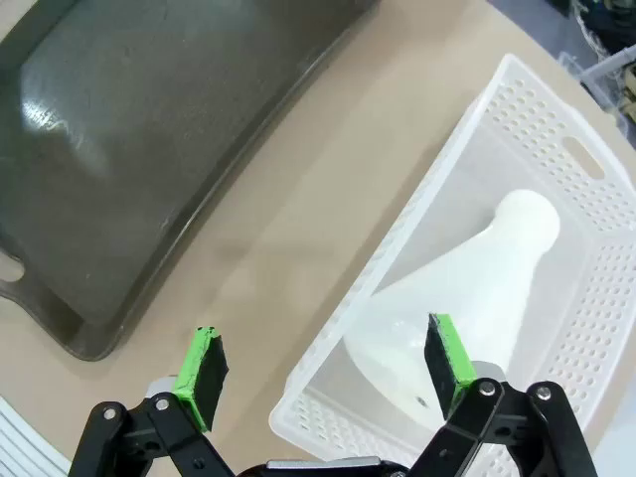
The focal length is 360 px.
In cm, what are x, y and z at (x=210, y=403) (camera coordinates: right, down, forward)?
(-3.7, 5.2, 10.9)

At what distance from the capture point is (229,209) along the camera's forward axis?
0.24 meters

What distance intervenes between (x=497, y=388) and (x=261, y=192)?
20.0 cm

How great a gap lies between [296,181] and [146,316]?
0.14 metres

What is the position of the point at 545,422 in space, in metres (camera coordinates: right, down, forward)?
(0.057, 0.044, 0.071)

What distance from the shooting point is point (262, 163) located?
250mm

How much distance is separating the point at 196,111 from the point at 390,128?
147 mm

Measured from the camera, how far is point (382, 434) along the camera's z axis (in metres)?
0.24

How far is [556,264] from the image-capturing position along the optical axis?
0.921 feet

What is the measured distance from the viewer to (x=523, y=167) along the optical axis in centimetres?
28.3

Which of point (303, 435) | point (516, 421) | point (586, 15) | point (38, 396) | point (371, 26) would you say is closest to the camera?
point (516, 421)

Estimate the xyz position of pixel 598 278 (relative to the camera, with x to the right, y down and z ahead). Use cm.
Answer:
(26.2, 2.9, 26.5)

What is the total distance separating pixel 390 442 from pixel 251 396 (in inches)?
4.37

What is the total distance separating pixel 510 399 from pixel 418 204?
0.13 m

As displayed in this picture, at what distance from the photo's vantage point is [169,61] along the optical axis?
0.24 metres

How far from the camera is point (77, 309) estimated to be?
218mm

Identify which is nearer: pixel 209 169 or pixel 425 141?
pixel 209 169

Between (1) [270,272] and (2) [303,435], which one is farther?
(1) [270,272]

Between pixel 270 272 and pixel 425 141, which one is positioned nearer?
pixel 270 272

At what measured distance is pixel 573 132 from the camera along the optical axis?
223mm

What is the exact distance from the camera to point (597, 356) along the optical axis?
0.721 ft

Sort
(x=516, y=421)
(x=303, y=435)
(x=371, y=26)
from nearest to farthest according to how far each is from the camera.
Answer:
(x=516, y=421) < (x=303, y=435) < (x=371, y=26)

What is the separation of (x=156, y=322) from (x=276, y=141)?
0.508 feet
